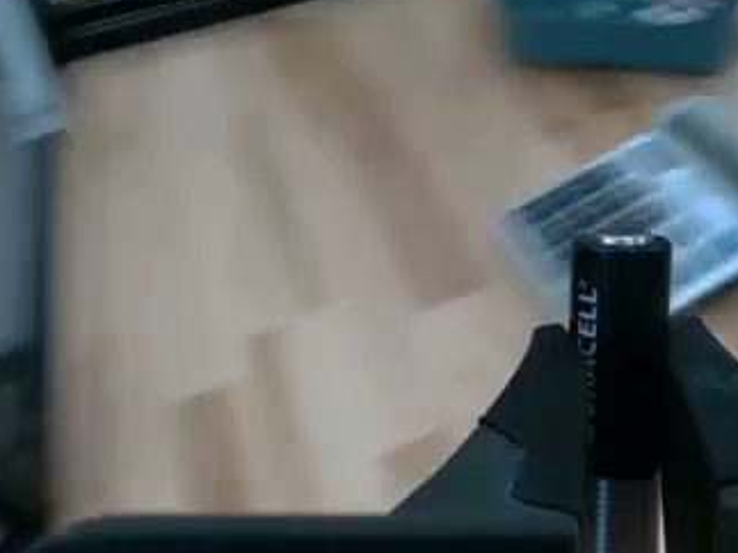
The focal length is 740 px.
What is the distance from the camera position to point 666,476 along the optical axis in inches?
2.46

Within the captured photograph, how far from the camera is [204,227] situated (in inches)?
21.14

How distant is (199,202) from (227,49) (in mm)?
234

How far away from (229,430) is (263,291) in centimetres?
9.9

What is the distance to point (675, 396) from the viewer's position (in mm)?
78

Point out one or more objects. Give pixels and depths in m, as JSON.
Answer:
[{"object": "dark battery", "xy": [613, 371], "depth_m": 0.086}]

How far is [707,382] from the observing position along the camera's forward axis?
0.253 ft

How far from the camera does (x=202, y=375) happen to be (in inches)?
17.28

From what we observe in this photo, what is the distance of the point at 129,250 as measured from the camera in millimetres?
536

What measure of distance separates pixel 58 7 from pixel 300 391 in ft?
1.644

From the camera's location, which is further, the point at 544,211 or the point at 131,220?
the point at 131,220

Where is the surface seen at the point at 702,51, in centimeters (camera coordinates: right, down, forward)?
(25.4, -17.3, 52.1)

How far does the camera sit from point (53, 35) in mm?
730

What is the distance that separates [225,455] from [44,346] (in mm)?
148

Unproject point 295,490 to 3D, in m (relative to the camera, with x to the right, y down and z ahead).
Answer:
(-0.033, 0.102, 0.371)

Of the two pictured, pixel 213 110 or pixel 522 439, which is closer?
pixel 522 439

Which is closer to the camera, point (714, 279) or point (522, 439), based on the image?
point (522, 439)

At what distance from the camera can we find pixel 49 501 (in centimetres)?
40.3
